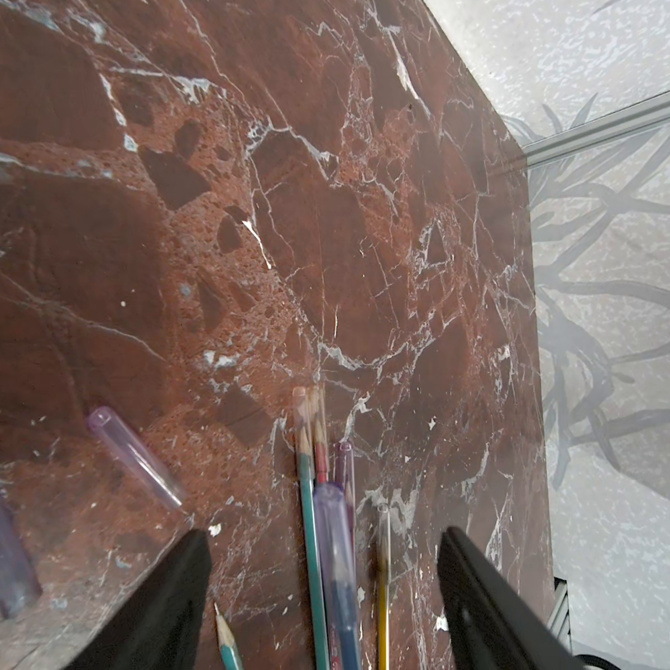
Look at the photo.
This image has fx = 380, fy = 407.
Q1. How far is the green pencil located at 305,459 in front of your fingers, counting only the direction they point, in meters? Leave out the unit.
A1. 0.091

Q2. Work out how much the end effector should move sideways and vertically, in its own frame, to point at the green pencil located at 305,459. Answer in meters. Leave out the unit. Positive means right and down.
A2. (-0.009, 0.062)

